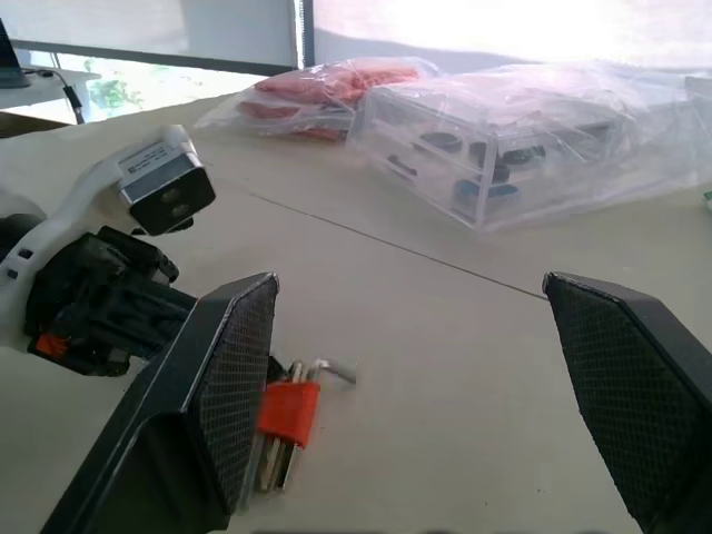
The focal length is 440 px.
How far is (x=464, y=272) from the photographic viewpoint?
0.992 feet

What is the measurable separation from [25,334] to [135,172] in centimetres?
8.1

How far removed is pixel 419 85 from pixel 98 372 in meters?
0.425

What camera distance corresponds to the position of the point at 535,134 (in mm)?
355

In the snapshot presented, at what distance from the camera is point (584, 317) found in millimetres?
84

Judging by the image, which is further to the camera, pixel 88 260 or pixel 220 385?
pixel 88 260

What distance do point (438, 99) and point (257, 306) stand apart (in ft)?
1.250

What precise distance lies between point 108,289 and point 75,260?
0.060 ft

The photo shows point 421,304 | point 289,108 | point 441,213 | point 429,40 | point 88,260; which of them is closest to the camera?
point 88,260

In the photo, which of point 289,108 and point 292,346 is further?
point 289,108

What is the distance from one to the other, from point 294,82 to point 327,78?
0.056m

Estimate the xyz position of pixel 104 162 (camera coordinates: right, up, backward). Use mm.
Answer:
(-112, 47, -197)

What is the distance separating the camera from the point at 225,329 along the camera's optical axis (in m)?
0.071

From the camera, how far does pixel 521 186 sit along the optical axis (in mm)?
371

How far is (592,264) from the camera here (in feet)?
1.008

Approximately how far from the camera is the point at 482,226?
0.353 m

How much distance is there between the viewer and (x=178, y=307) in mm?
185

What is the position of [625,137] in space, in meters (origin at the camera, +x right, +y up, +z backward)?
(0.252, 0.119, -0.397)

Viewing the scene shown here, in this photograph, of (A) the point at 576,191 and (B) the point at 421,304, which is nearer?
(B) the point at 421,304

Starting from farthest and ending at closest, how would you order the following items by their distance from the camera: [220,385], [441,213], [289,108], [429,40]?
[429,40] → [289,108] → [441,213] → [220,385]

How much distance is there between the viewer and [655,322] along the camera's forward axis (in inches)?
2.74

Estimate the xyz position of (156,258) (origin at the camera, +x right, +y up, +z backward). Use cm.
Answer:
(-9.4, 0.4, -21.2)
